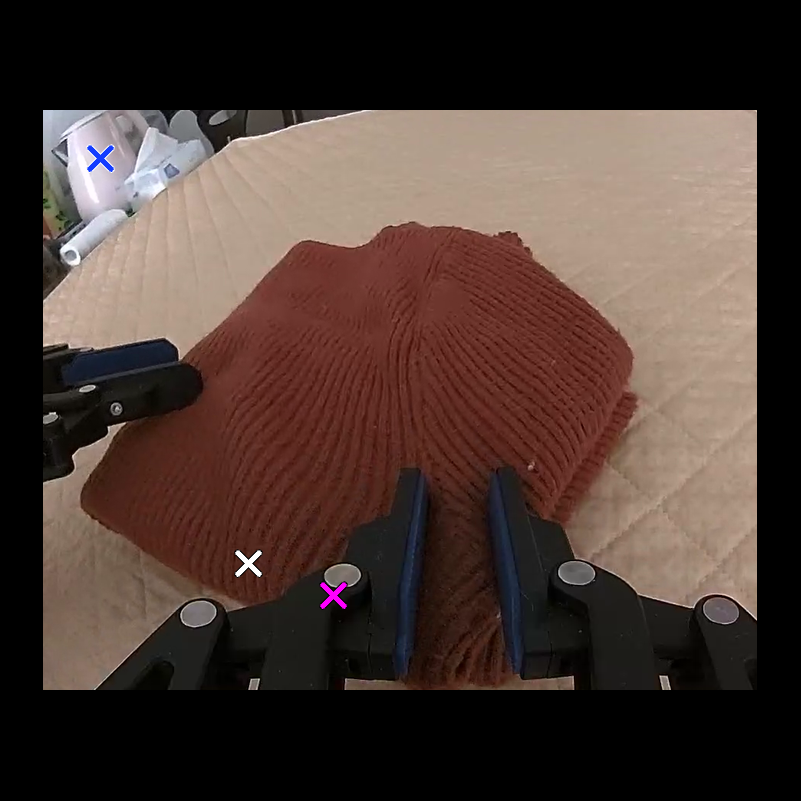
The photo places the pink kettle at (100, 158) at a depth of 0.632 m.
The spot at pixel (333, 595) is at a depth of 0.075 m.
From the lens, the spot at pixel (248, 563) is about 0.126 m away.
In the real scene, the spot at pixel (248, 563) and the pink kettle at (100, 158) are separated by 0.843 m, point to point.
